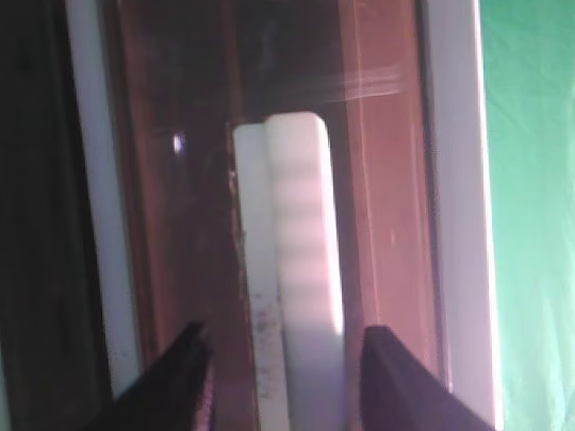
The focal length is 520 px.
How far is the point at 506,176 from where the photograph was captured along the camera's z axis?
36.4 centimetres

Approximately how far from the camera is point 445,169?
135mm

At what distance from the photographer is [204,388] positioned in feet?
0.341

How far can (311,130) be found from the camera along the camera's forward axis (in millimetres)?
100

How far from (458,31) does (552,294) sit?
0.983 feet

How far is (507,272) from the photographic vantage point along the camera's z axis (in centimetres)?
37.4

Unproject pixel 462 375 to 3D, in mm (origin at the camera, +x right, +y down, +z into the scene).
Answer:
(47, 43, 141)

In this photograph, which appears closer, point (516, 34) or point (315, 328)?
point (315, 328)

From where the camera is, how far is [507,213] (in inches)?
14.47

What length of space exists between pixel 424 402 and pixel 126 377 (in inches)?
3.35

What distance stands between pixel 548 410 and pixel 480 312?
0.306 meters

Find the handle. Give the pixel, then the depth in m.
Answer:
(293, 288), 0.103 m

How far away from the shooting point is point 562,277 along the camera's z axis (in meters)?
0.371

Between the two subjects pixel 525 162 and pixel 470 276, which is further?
pixel 525 162

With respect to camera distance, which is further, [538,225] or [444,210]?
[538,225]

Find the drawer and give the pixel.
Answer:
[383, 182]

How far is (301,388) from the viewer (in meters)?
0.105

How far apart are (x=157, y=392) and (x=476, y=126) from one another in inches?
3.90

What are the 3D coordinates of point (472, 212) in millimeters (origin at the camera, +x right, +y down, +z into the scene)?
(48, -1, 136)
